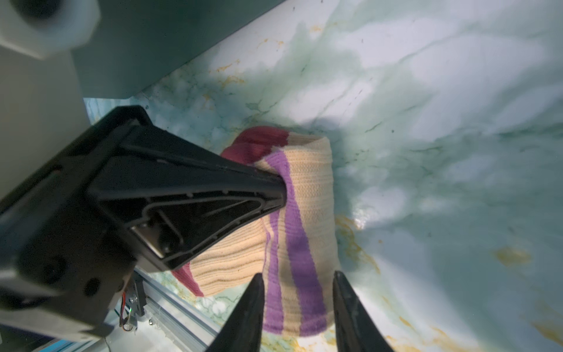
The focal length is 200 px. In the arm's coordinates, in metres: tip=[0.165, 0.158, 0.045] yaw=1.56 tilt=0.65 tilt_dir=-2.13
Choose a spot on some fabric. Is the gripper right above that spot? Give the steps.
Fabric: at (308, 199)
Spot straight below the gripper: (298, 279)
Offset right in the picture ≈ 0.002 m
Offset up in the picture ≈ 0.037 m
Picture right, in the arm's axes = (cos(yaw), sin(yaw)) = (cos(1.56), sin(1.56)) = (0.011, 1.000)
Picture up, in the arm's axes = (-sin(yaw), cos(yaw)) = (-1.000, 0.011)
Move = offset right × picture right + offset up × picture up = 0.002 × (0.011, 1.000) + 0.037 × (-1.000, 0.011) = (-0.037, 0.002) m
Target = tip + move = (0.165, 0.158) + (-0.037, 0.002) = (0.128, 0.160) m
Length of the move = √((-0.037)² + 0.002²) = 0.037 m
Lined up (within 0.02 m)? 0.037 ≥ 0.02, so no
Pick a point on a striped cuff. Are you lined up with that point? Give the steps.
Striped cuff: at (304, 298)
Spot straight below the gripper: (298, 279)
Offset right in the picture ≈ 0.003 m
Offset up in the picture ≈ -0.008 m
Picture right, in the arm's axes = (cos(yaw), sin(yaw)) = (cos(1.56), sin(1.56)) = (0.011, 1.000)
Picture up, in the arm's axes = (-sin(yaw), cos(yaw)) = (-1.000, 0.011)
Move = offset right × picture right + offset up × picture up = 0.003 × (0.011, 1.000) + (-0.008) × (-1.000, 0.011) = (0.008, 0.003) m
Target = tip + move = (0.165, 0.158) + (0.008, 0.003) = (0.173, 0.161) m
Length of the move = √(0.008² + 0.003²) = 0.009 m
Lined up (within 0.02 m)? 0.009 < 0.02, so yes
